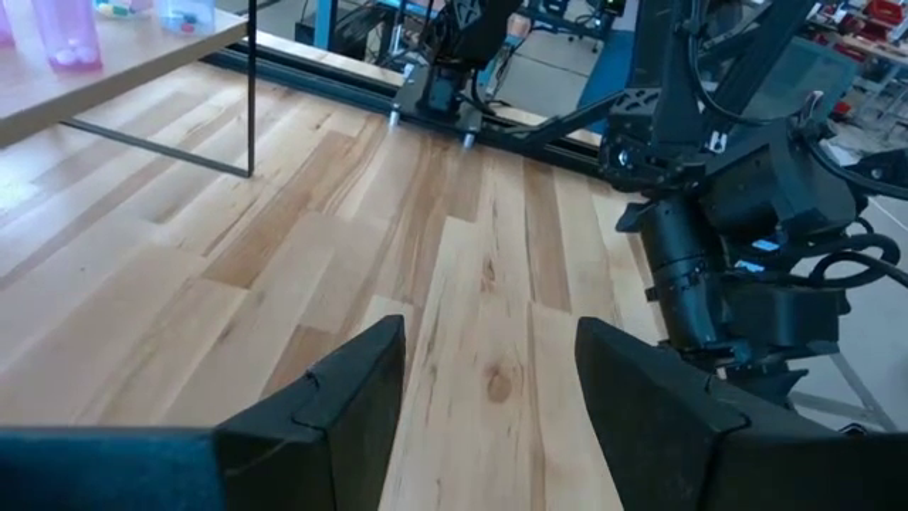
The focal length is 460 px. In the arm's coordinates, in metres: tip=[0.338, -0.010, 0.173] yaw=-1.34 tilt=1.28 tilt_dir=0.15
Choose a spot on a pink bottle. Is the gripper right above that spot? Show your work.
Pink bottle: at (64, 51)
Where the gripper would land: below the picture
Error right in the picture ~ -0.210 m
Error up in the picture ~ 0.174 m
Picture right, in the arm's axes = (cos(yaw), sin(yaw)) = (cos(-1.34), sin(-1.34)) = (0.229, -0.973)
Picture up, in the arm's axes = (-sin(yaw), cos(yaw)) = (0.973, 0.229)
Move = error right * picture right + error up * picture up = -0.210 * (0.229, -0.973) + 0.174 * (0.973, 0.229) = (0.121, 0.244) m
Goal = tip + move = (0.338, -0.010) + (0.121, 0.244) = (0.459, 0.234) m
Distance to move = sqrt(0.121**2 + 0.244**2) = 0.272 m
Lined up (within 0.02 m)? 0.272 >= 0.02, so no
